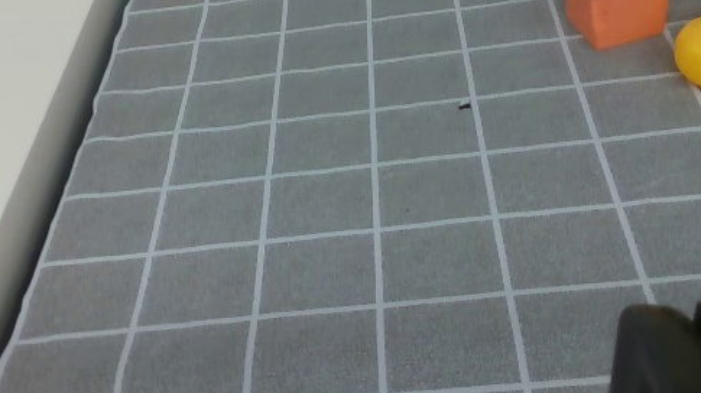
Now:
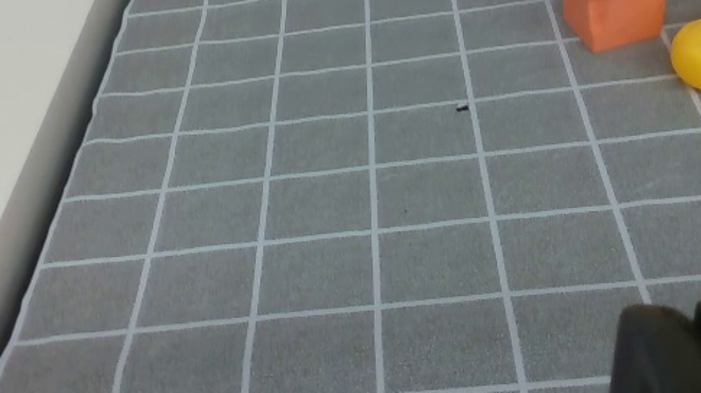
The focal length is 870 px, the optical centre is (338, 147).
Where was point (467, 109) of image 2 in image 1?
[469, 106]
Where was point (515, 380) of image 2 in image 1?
[518, 380]
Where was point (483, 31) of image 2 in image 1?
[485, 28]
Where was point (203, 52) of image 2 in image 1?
[204, 50]
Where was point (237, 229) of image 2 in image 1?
[238, 227]
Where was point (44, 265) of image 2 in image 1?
[44, 263]
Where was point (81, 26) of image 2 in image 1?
[82, 24]
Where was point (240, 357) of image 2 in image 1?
[242, 356]
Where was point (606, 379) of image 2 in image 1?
[607, 378]
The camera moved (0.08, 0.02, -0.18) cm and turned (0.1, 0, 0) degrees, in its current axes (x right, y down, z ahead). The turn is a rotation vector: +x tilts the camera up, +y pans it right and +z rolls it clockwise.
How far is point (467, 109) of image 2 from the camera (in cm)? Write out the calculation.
In image 1: (469, 106)
Lens distortion: small
Without the rotation = (469, 106) rotated by (-0.1, 0, 0) degrees = (469, 108)
Shift in x = 469 - 467 = 2 px, too small to triangulate
Estimated depth ≈ 44.1 cm
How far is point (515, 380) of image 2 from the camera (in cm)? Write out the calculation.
In image 1: (518, 380)
Lens distortion: small
Without the rotation = (518, 380) rotated by (-0.1, 0, 0) degrees = (518, 382)
Shift in x = 518 - 515 = 3 px, too small to triangulate
Estimated depth ≈ 31.7 cm
